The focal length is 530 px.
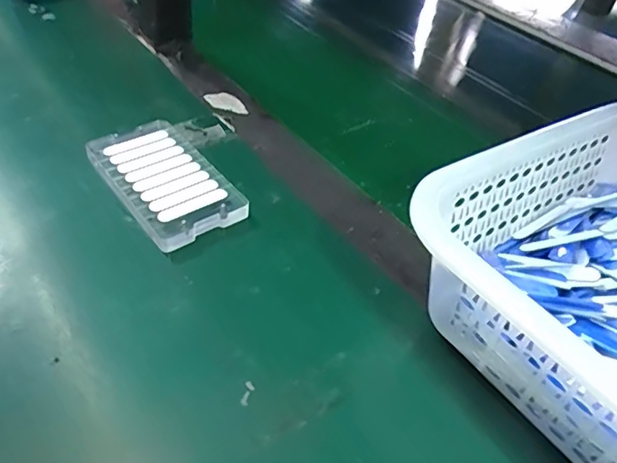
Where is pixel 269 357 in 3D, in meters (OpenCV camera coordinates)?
(-0.022, 0.070, 0.292)

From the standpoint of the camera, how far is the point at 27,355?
282 mm

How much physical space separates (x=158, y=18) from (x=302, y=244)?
1.055ft

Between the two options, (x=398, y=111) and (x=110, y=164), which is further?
(x=398, y=111)

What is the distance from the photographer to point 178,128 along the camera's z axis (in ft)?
1.45

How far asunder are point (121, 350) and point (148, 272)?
56mm

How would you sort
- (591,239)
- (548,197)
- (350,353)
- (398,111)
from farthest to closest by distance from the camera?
(398,111), (548,197), (591,239), (350,353)

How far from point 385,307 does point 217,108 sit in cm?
25.8

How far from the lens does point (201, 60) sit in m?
0.55

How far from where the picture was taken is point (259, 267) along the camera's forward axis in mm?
337

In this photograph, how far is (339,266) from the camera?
34.8 centimetres

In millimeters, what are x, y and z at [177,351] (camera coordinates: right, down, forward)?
(-72, 66, 286)

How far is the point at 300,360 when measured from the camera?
29.2 cm

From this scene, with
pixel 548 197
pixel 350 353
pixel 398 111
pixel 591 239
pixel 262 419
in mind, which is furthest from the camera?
pixel 398 111

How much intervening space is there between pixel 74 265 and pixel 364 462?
0.20 metres

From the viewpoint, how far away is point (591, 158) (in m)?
0.38

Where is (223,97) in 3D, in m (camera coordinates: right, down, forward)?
(-0.079, -0.124, 0.485)

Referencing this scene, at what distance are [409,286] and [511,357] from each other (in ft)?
0.29

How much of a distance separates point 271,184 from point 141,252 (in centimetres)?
11.2

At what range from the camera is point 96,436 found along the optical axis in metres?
0.26

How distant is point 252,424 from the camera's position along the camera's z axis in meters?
0.26

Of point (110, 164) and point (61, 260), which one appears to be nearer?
point (61, 260)

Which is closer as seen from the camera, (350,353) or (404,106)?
(350,353)
